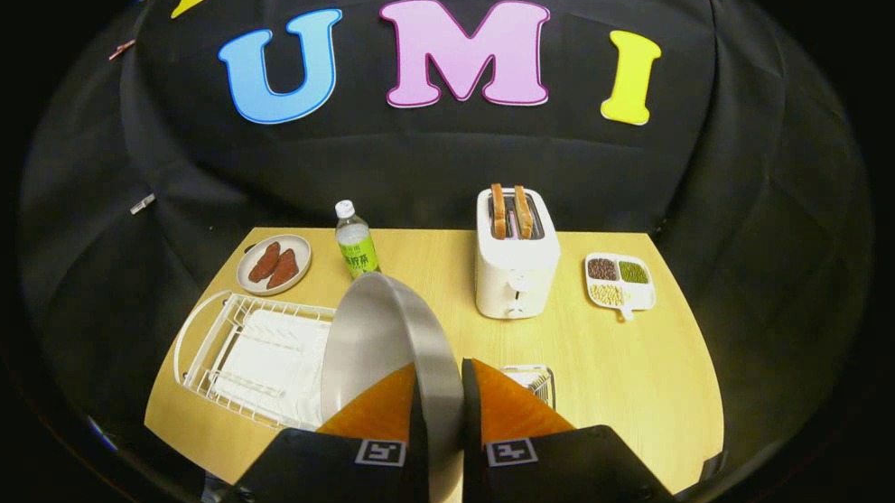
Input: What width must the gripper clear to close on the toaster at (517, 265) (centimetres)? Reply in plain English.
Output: The true width of the toaster at (517, 265) is 11.9 cm.
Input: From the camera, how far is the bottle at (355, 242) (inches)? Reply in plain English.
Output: The z-distance from the camera to the bottle at (355, 242) is 17.8 in.
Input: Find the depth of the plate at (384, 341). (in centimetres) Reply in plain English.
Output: From the viewpoint of this photo, the plate at (384, 341) is 22.0 cm away.
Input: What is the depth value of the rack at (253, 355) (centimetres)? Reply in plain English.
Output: The depth of the rack at (253, 355) is 40.4 cm.
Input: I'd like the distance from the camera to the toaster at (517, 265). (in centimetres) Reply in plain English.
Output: The toaster at (517, 265) is at a depth of 39.1 cm.
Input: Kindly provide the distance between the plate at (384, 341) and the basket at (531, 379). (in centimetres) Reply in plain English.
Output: The plate at (384, 341) and the basket at (531, 379) sit about 22.9 cm from each other.
